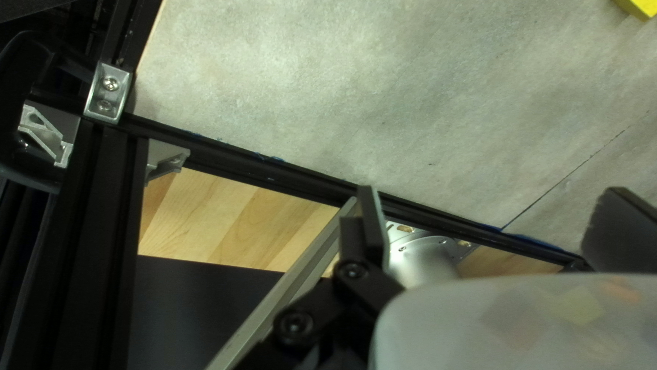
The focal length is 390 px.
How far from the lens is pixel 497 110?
359 mm

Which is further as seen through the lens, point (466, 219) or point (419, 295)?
point (466, 219)

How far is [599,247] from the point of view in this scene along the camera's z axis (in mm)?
144

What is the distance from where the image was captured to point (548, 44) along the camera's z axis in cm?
32.0

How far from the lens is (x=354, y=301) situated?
0.324 feet

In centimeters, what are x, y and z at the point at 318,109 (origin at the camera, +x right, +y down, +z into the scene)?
(-0.8, -5.9, 30.0)

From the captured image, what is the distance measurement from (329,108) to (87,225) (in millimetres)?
185

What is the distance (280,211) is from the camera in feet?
1.26

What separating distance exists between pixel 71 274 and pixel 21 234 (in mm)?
440

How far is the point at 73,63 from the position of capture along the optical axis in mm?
334

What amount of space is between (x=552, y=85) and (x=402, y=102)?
5.91 inches

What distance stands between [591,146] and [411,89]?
0.895 ft

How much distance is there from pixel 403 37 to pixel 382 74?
3.0 cm

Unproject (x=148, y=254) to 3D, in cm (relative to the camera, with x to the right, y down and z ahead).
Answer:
(-17.4, 6.7, 36.9)

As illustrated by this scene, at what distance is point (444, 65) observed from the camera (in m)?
0.30

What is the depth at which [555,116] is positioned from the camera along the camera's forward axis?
15.25 inches

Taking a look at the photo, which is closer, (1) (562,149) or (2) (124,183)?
(2) (124,183)

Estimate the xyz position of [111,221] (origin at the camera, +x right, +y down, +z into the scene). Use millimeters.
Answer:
(-109, 19, 192)

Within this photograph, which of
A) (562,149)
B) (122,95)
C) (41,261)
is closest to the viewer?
(41,261)

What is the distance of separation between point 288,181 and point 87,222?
15.9cm

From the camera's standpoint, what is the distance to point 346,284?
10.1 centimetres

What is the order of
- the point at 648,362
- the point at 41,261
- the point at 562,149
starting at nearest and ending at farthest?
the point at 648,362
the point at 41,261
the point at 562,149

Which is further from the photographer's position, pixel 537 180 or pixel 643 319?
pixel 537 180
